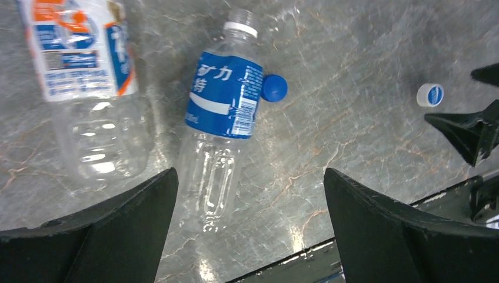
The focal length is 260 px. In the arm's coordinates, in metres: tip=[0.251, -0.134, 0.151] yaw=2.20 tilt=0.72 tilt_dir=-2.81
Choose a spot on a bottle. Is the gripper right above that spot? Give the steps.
Bottle: pixel (77, 35)
Spot straight below the gripper: (227, 144)
Offset right in the picture ≈ -0.105 m
Offset up in the picture ≈ 0.087 m
Picture right, in the arm's axes = (cos(yaw), sin(yaw)) = (cos(2.20), sin(2.20)) = (-0.589, 0.808)
Picture up, in the arm's axes = (-sin(yaw), cos(yaw)) = (-0.808, -0.589)
Move = offset right × picture right + offset up × picture up = -0.105 × (-0.589, 0.808) + 0.087 × (-0.808, -0.589) = (-0.008, -0.136) m
Target = tip + move = (0.251, -0.134) + (-0.008, -0.136) = (0.243, -0.270) m
Distance to move = √((-0.008)² + (-0.136)²) = 0.136 m
Lined up (within 0.02 m)? 0.136 ≥ 0.02, so no
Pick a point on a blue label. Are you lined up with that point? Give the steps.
Blue label: pixel (226, 89)
Spot straight below the gripper: (227, 144)
Offset right in the picture ≈ -0.002 m
Offset up in the picture ≈ 0.048 m
Picture right, in the arm's axes = (cos(yaw), sin(yaw)) = (cos(2.20), sin(2.20)) = (-0.589, 0.808)
Picture up, in the arm's axes = (-sin(yaw), cos(yaw)) = (-0.808, -0.589)
Move = offset right × picture right + offset up × picture up = -0.002 × (-0.589, 0.808) + 0.048 × (-0.808, -0.589) = (-0.038, -0.030) m
Target = tip + move = (0.251, -0.134) + (-0.038, -0.030) = (0.213, -0.164) m
Distance to move = √((-0.038)² + (-0.030)²) = 0.048 m
Lined up (within 0.02 m)? 0.048 ≥ 0.02, so no
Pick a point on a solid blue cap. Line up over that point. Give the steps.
Solid blue cap: pixel (274, 88)
Spot straight below the gripper: (227, 144)
Offset right in the picture ≈ 0.058 m
Offset up in the picture ≈ 0.049 m
Picture right, in the arm's axes = (cos(yaw), sin(yaw)) = (cos(2.20), sin(2.20)) = (-0.589, 0.808)
Picture up, in the arm's axes = (-sin(yaw), cos(yaw)) = (-0.808, -0.589)
Move = offset right × picture right + offset up × picture up = 0.058 × (-0.589, 0.808) + 0.049 × (-0.808, -0.589) = (-0.074, 0.018) m
Target = tip + move = (0.251, -0.134) + (-0.074, 0.018) = (0.177, -0.116) m
Distance to move = √((-0.074)² + 0.018²) = 0.076 m
Lined up to begin with (within 0.02 m)? 0.076 ≥ 0.02, so no
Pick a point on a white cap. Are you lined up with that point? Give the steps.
White cap: pixel (430, 92)
Spot straight below the gripper: (227, 144)
Offset right in the picture ≈ 0.274 m
Offset up in the picture ≈ 0.043 m
Picture right, in the arm's axes = (cos(yaw), sin(yaw)) = (cos(2.20), sin(2.20)) = (-0.589, 0.808)
Picture up, in the arm's axes = (-sin(yaw), cos(yaw)) = (-0.808, -0.589)
Move = offset right × picture right + offset up × picture up = 0.274 × (-0.589, 0.808) + 0.043 × (-0.808, -0.589) = (-0.196, 0.196) m
Target = tip + move = (0.251, -0.134) + (-0.196, 0.196) = (0.055, 0.062) m
Distance to move = √((-0.196)² + 0.196²) = 0.277 m
Lined up (within 0.02 m)? 0.277 ≥ 0.02, so no
